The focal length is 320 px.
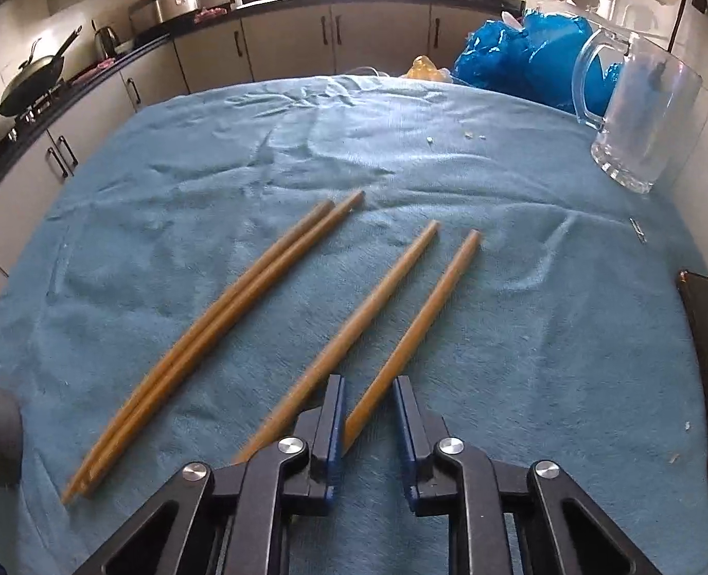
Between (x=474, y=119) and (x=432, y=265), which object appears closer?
(x=432, y=265)

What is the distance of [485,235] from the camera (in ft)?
0.548

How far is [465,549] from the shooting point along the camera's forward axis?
0.042m

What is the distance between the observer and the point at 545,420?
11.1cm

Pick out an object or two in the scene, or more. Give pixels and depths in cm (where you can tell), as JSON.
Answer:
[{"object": "blue cloth", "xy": [551, 339], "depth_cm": 13.1}, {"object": "clear glass mug", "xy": [639, 118]}]

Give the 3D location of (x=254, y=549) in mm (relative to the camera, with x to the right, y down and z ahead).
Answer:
(-20, 51, 44)

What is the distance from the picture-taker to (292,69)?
1050 mm

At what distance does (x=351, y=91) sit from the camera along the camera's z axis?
0.919 feet

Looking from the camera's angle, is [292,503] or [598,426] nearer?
[292,503]

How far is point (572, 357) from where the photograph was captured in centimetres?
12.5

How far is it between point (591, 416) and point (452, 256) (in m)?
0.110

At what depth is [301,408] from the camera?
119mm

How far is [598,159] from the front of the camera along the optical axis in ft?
0.719

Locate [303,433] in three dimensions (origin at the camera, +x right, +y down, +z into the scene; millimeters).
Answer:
(-15, 44, 87)

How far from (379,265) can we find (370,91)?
0.741 feet

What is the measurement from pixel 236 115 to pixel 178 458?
29.7cm

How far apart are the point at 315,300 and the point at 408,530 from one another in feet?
0.360

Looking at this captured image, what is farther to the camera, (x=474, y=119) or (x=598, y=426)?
(x=474, y=119)
